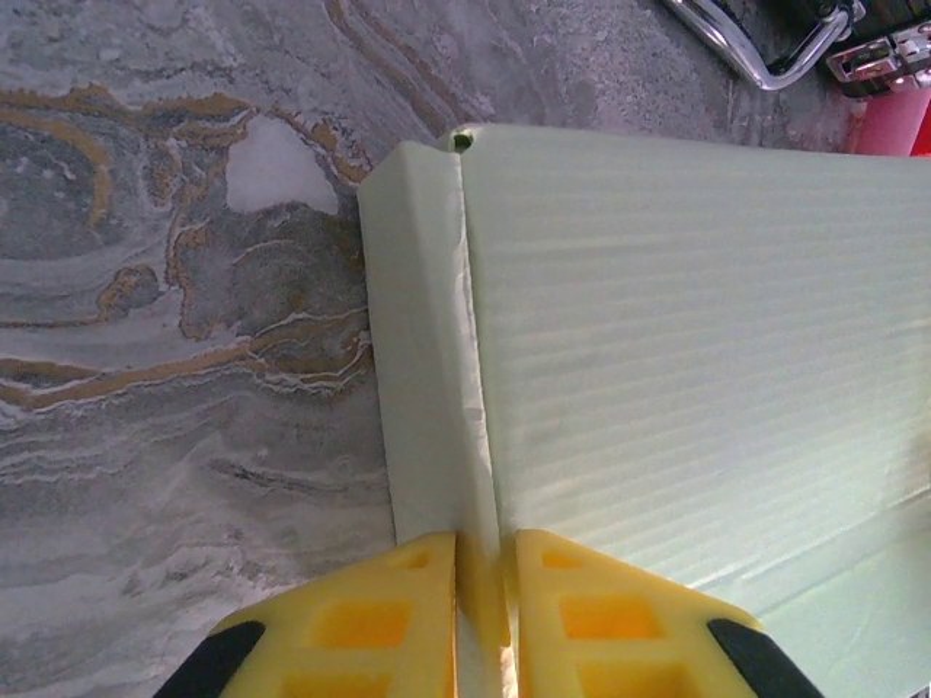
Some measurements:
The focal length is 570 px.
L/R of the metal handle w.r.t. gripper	right
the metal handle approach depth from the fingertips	18 cm
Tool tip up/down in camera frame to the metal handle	up
